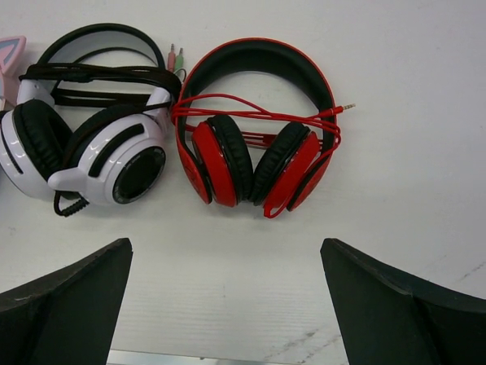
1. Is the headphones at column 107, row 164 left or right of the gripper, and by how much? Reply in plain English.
The side-to-side move that centers the gripper on the headphones at column 107, row 164 is 9.8 cm left.
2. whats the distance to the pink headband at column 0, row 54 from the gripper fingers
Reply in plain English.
The pink headband at column 0, row 54 is located 36.7 cm from the end effector's fingertips.
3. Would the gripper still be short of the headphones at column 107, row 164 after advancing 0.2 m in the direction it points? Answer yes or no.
No
